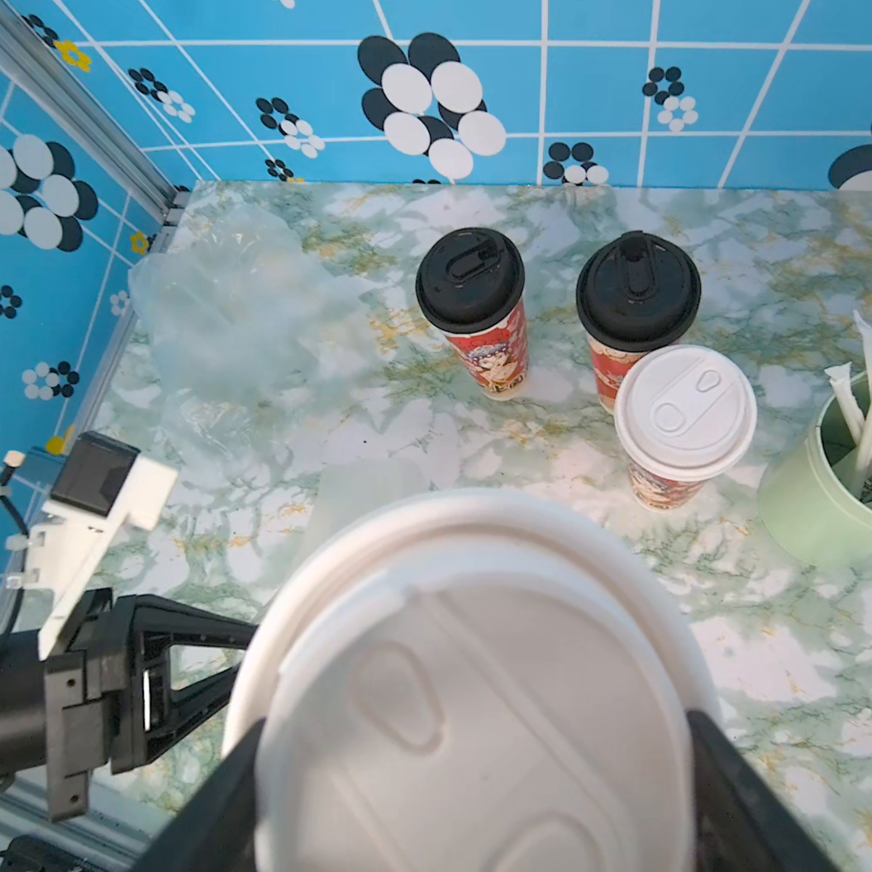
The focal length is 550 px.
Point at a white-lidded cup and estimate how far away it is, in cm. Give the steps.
Position in the image: (687, 397)
Edge pixels: (668, 347), (704, 483)
Apparent size = sqrt((704 - 668)^2 + (483 - 347)^2) = 141 px
Physical size ≈ 8.8 cm
Depth = focal length * physical size / apparent size = 550 * 8.8 / 141 = 34.3 cm
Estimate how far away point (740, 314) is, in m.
0.562
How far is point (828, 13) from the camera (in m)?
0.439
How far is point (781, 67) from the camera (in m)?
0.485
